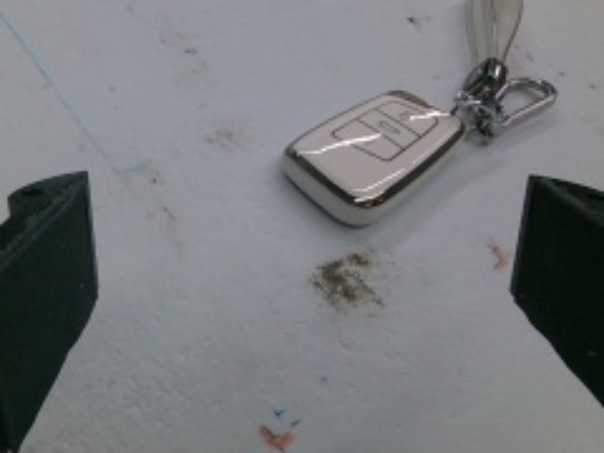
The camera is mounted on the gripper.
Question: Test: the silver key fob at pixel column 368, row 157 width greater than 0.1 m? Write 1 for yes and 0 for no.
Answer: 0

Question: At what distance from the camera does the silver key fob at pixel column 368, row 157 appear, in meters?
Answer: That's 0.194 m.

